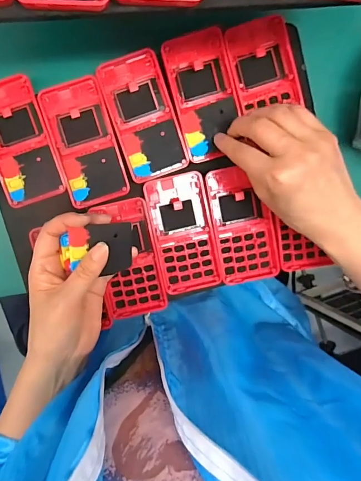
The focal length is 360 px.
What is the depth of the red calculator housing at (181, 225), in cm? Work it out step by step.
Edge pixels: (171, 175), (195, 291)
Physical size ≈ 12.5 cm
Size in pixels = √((195 − 171)² + (291 − 175)²) = 118 px
Distance from the camera = focal length × physical size / size in pixels = 360 × 12.5 / 118 = 38.1 cm
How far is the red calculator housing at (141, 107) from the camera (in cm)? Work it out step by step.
Edge pixels: (122, 57), (163, 175)
Physical size ≈ 12.7 cm
Size in pixels = √((163 − 122)² + (175 − 57)²) = 125 px
Distance from the camera = focal length × physical size / size in pixels = 360 × 12.7 / 125 = 36.6 cm
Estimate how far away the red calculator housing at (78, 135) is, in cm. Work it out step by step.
Edge pixels: (64, 83), (104, 202)
Physical size ≈ 12.8 cm
Size in pixels = √((104 − 64)² + (202 − 83)²) = 126 px
Distance from the camera = focal length × physical size / size in pixels = 360 × 12.8 / 126 = 36.6 cm
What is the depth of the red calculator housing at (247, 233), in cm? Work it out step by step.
Edge pixels: (233, 166), (251, 281)
Physical size ≈ 12.2 cm
Size in pixels = √((251 − 233)² + (281 − 166)²) = 116 px
Distance from the camera = focal length × physical size / size in pixels = 360 × 12.2 / 116 = 37.9 cm
